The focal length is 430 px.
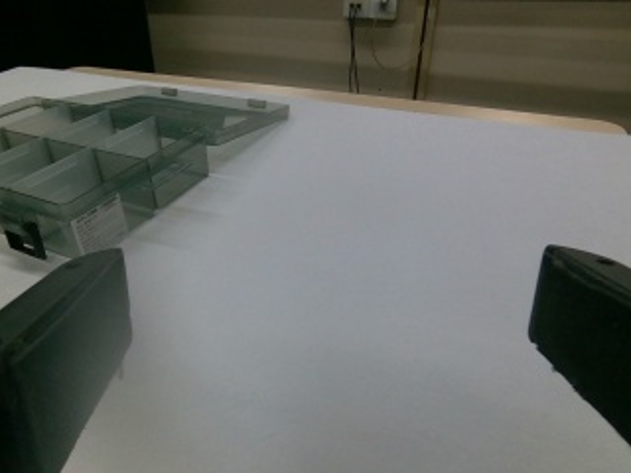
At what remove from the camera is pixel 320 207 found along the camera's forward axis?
29.1 centimetres

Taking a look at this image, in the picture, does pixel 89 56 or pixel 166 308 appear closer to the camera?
pixel 166 308

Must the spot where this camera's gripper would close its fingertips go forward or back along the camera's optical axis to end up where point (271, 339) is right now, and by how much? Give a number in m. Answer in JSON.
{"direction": "forward", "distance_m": 0.085}

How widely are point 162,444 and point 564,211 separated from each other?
27.3cm

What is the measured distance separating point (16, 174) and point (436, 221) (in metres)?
0.281

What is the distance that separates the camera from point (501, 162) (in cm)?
34.9

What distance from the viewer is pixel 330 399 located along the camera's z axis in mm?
174

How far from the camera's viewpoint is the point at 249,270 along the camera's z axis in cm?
23.7

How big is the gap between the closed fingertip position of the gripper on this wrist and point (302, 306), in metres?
0.107

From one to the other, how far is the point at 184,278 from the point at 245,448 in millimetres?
104

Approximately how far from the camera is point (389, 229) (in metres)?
0.271

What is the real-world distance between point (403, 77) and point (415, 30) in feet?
0.501

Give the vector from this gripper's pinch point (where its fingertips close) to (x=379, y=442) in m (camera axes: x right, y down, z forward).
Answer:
(0.021, 0.070, 0.046)

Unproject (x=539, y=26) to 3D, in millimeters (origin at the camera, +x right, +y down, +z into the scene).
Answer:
(680, -640, 1337)

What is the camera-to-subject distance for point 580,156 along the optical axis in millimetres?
357

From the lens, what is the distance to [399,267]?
0.241 meters

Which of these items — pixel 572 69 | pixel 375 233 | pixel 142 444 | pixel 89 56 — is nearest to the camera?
pixel 142 444

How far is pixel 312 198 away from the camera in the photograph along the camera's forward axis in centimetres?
30.3

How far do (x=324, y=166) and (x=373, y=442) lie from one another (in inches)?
8.94

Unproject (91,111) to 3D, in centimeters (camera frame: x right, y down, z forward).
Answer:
(-18.7, -10.5, 34.6)

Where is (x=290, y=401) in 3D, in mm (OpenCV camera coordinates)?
(-10, 66, 172)

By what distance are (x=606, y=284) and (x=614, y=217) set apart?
254 mm

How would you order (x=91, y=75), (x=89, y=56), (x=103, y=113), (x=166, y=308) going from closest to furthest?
(x=166, y=308) → (x=103, y=113) → (x=91, y=75) → (x=89, y=56)

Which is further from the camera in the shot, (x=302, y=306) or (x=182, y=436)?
(x=302, y=306)

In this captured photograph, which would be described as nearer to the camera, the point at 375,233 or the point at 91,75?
the point at 375,233

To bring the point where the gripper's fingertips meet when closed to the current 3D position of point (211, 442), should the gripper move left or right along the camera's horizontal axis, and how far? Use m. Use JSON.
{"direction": "left", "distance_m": 0.041}

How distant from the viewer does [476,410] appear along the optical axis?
17.0 cm
